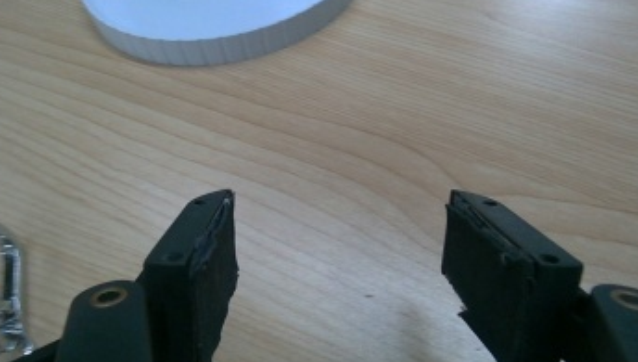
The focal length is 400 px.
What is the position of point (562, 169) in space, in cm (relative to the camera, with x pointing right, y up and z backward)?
(9.5, 0.4, -16.0)

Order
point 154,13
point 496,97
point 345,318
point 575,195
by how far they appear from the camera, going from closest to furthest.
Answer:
point 345,318
point 575,195
point 496,97
point 154,13

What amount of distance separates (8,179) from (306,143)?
0.134 m

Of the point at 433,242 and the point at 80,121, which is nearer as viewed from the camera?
the point at 433,242

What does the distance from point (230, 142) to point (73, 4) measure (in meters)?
0.159

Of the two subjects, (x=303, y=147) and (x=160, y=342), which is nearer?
(x=160, y=342)

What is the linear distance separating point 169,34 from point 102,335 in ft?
0.585

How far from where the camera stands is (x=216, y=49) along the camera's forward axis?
199 millimetres

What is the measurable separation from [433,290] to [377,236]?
2.7 cm

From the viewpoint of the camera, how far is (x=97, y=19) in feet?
0.703

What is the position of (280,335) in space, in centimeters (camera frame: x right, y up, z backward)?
(-1.3, -5.1, -13.1)

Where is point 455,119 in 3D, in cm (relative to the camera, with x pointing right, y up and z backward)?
(5.9, 2.6, -17.7)

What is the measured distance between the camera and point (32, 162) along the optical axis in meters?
0.178

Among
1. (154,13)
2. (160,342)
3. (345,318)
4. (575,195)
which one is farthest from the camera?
(154,13)

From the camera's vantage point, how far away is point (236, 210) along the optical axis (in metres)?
0.158

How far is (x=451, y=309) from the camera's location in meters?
0.133

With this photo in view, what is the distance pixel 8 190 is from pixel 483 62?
0.223 metres

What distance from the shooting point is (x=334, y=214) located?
6.11 inches

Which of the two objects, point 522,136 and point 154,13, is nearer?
point 522,136

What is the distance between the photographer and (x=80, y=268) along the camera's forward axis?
5.83 inches

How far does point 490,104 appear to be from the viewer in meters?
0.181

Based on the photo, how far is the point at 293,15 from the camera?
0.201 metres

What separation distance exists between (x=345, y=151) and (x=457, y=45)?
85 mm
